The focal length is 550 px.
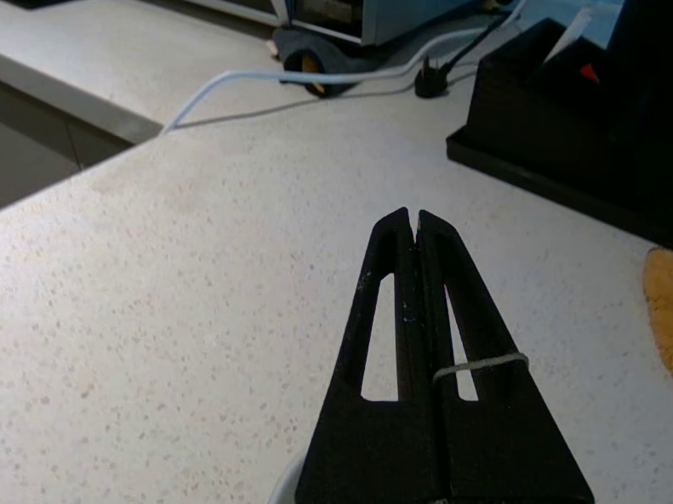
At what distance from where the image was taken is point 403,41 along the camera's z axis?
0.694m

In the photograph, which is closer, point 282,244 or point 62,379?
point 62,379

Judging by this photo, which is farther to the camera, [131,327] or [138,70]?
[138,70]

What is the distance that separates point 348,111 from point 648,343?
13.87 inches

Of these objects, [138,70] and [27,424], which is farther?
[138,70]

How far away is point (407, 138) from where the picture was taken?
52.2 centimetres

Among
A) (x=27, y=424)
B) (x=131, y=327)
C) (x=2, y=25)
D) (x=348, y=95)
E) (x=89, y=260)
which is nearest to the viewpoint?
(x=27, y=424)

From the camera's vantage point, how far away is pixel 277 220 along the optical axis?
0.419m

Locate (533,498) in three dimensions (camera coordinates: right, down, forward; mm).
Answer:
(24, 30, 64)

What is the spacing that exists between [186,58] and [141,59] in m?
0.050

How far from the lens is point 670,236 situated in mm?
403

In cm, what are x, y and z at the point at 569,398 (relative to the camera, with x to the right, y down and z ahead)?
(13.2, 8.3, 30.4)

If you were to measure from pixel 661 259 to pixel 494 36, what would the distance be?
0.487 meters

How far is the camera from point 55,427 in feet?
0.929

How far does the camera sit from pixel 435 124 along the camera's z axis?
54.9 centimetres

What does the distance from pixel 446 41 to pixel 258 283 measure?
46.6cm

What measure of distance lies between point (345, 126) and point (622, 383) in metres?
0.340

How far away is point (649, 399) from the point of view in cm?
30.5

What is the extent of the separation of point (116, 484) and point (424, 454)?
0.771ft

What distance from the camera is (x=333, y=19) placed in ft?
2.042

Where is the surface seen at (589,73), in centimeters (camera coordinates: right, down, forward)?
(24.5, -17.3, 52.3)

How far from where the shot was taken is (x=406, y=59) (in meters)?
0.660

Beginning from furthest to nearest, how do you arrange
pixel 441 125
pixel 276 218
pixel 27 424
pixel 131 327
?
pixel 441 125, pixel 276 218, pixel 131 327, pixel 27 424
